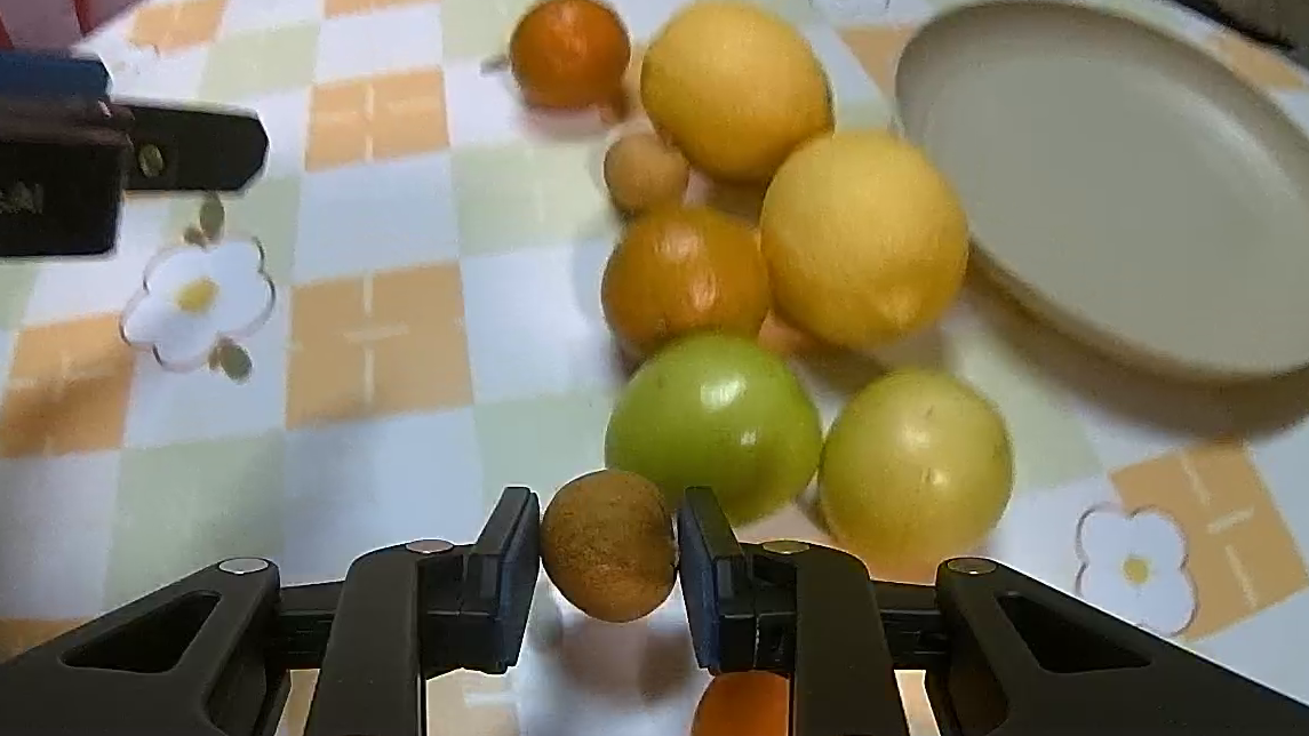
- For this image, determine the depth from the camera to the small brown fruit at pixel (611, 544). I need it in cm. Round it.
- The small brown fruit at pixel (611, 544) sits about 13 cm away.
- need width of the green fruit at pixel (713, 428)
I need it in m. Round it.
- Around 0.05 m across.
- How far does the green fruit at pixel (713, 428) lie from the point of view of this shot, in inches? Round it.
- Approximately 7 in.
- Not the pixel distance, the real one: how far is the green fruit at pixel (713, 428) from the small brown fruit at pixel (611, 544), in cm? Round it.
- Approximately 5 cm.
